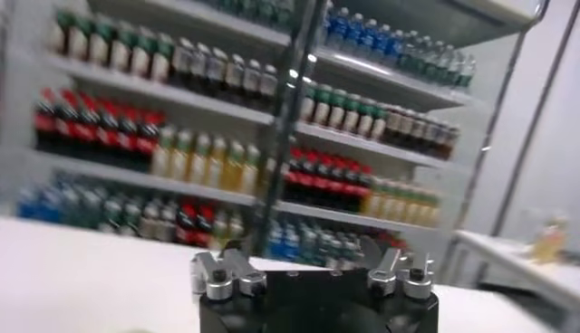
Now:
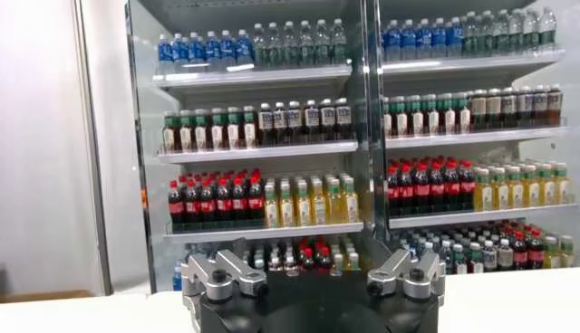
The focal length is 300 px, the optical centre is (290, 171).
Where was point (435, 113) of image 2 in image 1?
[354, 114]
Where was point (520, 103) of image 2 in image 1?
[426, 131]
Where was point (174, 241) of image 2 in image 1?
[35, 160]
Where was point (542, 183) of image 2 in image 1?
[421, 205]
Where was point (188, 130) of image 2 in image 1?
[83, 37]
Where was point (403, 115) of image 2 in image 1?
[324, 105]
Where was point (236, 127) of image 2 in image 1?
[145, 54]
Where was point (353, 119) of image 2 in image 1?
[276, 93]
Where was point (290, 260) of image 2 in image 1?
[170, 215]
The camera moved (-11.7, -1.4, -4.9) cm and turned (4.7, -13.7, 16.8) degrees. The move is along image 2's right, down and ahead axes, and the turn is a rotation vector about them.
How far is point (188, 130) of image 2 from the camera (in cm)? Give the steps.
Match in image 1: (83, 37)
Lens distortion: small
Without the rotation = (83, 37) rotated by (-4.7, 13.7, -16.8) degrees = (157, 126)
Disparity in x = 157 - 188 = -31 px
Pixels from centre = 157 - 290 = -133 px
Depth = (focal length * move right - pixels from centre * move ahead) / disparity = (300 * (-11.7) - (-133) * (-4.9)) / (-31) = (-3510 - 651.7) / (-31) = -4161.7 / (-31) = 134.2 cm
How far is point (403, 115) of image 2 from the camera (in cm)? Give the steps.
Match in image 1: (324, 105)
Lens distortion: small
Without the rotation = (324, 105) rotated by (-4.7, 13.7, -16.8) degrees = (380, 110)
Disparity in x = 380 - 403 = -23 px
Pixels from centre = 380 - 290 = 90 px
Depth = (focal length * move right - pixels from centre * move ahead) / disparity = (300 * (-11.7) - 90 * (-4.9)) / (-23) = (-3510 - (-441)) / (-23) = -3069 / (-23) = 133.4 cm
